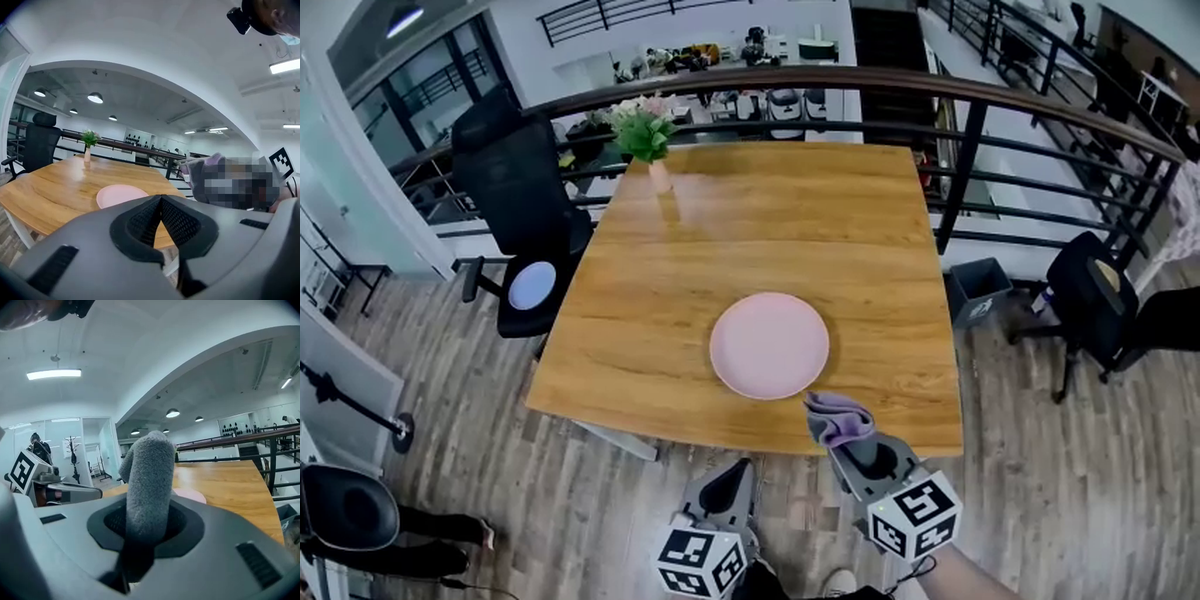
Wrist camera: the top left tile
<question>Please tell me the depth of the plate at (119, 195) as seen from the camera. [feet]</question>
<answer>Measured from the camera, the plate at (119, 195) is 1.4 ft away.</answer>
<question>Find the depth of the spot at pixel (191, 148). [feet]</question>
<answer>Relative to the camera, the spot at pixel (191, 148) sits at a depth of 18.5 ft.</answer>
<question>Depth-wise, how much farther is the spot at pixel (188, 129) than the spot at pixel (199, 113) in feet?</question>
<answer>Relative to the camera, the spot at pixel (188, 129) is deeper than the spot at pixel (199, 113) by 5.6 ft.</answer>
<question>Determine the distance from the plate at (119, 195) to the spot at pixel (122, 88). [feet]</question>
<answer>The distance of the plate at (119, 195) from the spot at pixel (122, 88) is about 14.2 ft.</answer>
